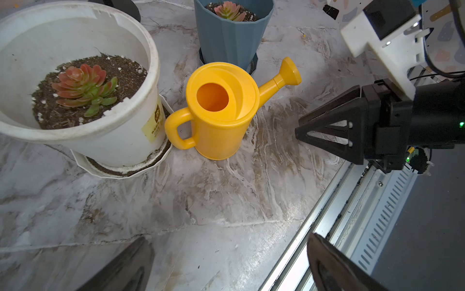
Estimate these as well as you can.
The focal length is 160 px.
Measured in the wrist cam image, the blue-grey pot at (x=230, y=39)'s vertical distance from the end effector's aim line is 12.1 cm up.
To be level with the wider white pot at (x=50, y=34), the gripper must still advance 16.1 cm.
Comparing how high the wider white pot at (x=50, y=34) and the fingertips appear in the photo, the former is higher.
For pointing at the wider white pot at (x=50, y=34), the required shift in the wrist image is up.
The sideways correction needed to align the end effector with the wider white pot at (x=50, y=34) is 20.5 cm left.
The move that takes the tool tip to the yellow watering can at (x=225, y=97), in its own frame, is 0.6 cm left, 5.1 cm up and 15.6 cm forward.
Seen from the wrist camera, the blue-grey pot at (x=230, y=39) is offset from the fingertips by 0.1 cm right.
